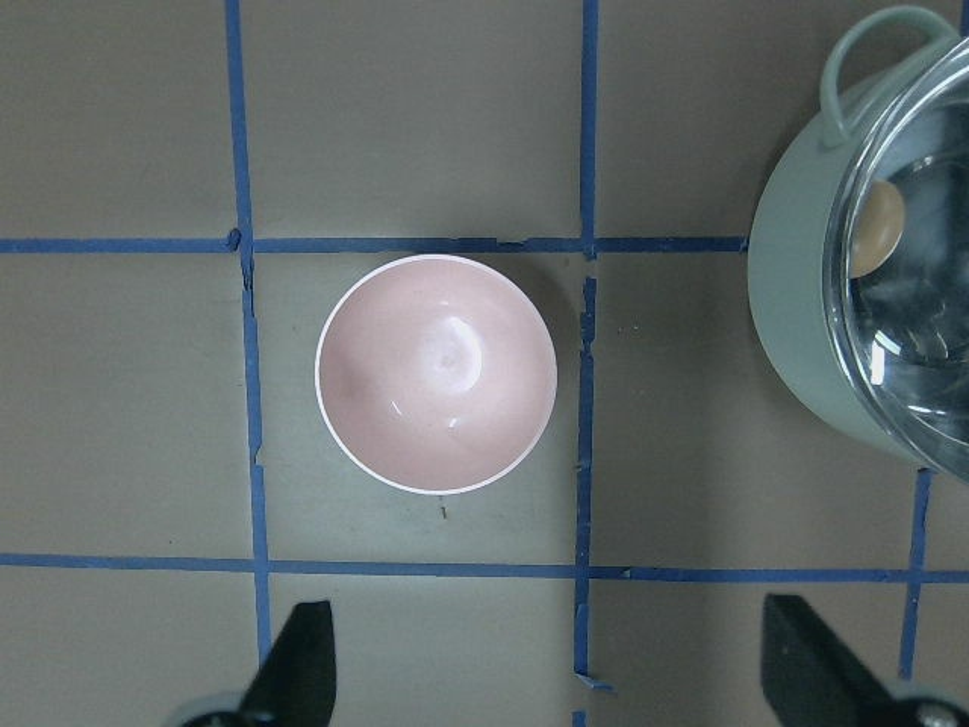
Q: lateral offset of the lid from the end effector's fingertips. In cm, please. right by 24.3 cm
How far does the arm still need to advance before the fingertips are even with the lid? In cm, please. 28.9 cm
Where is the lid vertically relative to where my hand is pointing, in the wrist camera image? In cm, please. up by 10.2 cm
